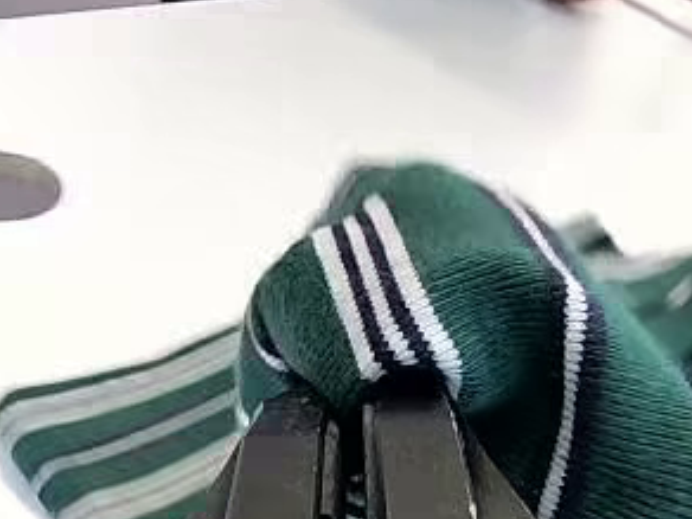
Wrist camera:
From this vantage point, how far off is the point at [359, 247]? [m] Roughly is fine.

0.10 meters.

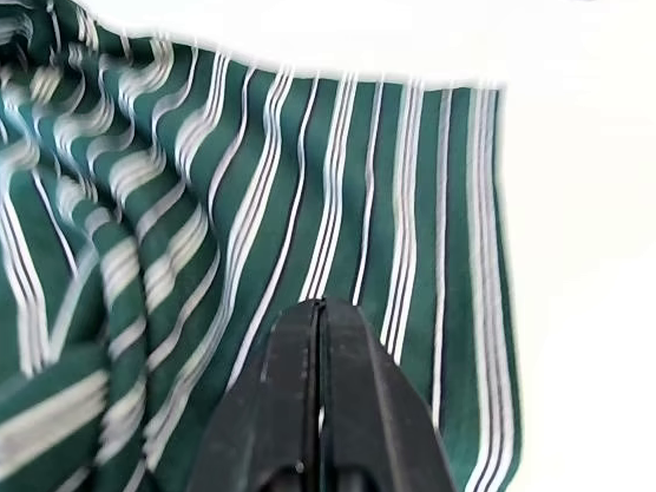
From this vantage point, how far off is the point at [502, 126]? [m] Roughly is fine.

0.21 meters.

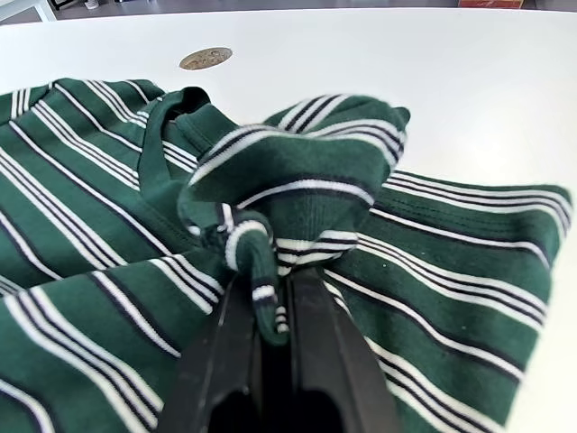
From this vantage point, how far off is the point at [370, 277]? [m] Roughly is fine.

0.10 meters.

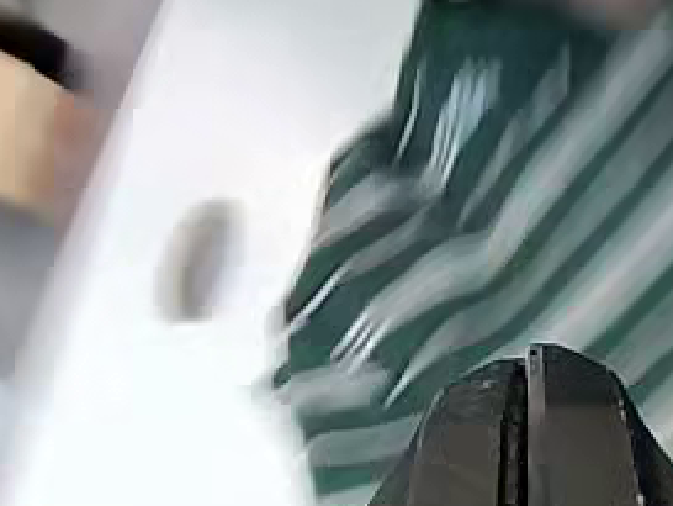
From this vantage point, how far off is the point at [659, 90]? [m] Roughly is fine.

0.18 meters.

